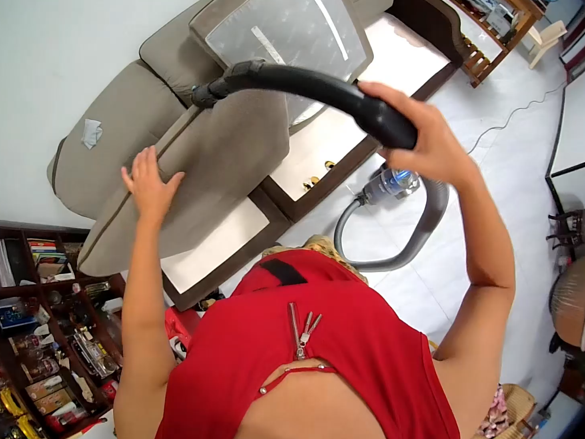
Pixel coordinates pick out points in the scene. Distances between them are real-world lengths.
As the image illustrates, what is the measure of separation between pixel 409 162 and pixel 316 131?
1.076 meters

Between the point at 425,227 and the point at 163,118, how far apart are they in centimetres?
98.7

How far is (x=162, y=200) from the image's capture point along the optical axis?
1.469 ft

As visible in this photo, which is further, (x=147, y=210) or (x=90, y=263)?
(x=90, y=263)

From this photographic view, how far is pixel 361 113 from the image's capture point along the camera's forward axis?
9.31 inches

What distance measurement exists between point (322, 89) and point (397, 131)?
0.093 metres

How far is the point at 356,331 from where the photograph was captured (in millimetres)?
261

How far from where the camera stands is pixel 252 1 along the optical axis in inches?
25.18

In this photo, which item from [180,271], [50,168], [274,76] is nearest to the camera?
[274,76]

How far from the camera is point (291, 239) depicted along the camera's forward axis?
1323mm

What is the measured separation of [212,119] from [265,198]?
79.3 cm

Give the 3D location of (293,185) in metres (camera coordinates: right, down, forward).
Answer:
(0.004, -0.170, 1.220)

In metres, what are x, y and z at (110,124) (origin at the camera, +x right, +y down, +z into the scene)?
(-0.768, -0.399, 0.777)

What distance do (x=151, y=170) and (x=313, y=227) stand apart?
1.023 m

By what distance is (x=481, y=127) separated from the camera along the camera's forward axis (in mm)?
1438

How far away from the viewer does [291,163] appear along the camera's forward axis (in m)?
1.242

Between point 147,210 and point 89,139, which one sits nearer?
point 147,210

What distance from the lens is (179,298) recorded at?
120.4cm

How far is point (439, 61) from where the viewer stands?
117.5 centimetres

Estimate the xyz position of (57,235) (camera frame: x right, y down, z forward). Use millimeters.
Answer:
(-1551, 153, 1075)

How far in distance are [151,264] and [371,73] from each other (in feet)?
4.705

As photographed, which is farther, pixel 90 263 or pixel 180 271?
pixel 180 271

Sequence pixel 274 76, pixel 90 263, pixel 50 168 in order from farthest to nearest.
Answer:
pixel 50 168, pixel 90 263, pixel 274 76
